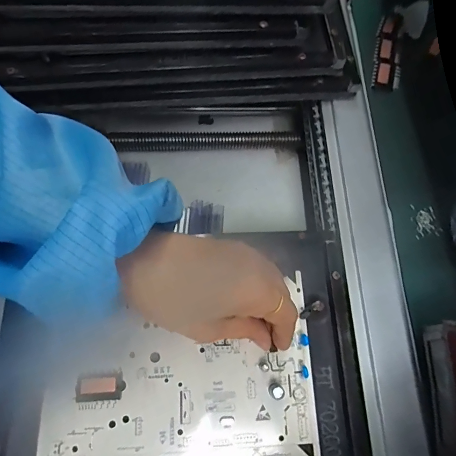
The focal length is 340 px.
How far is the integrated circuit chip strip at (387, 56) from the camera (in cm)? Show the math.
Opposite edges: (391, 13), (384, 90)
True span ~ 8.1 cm
Span in pixels = sqrt((391 - 384)**2 + (90 - 13)**2) = 77 px
Distance = focal length * true span / span in pixels = 340 * 8.1 / 77 = 35.8 cm
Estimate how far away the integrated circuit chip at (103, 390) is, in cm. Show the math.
Opposite edges: (75, 390), (125, 386)
True span ~ 3.8 cm
Span in pixels = sqrt((125 - 75)**2 + (390 - 386)**2) = 50 px
Distance = focal length * true span / span in pixels = 340 * 3.8 / 50 = 25.8 cm
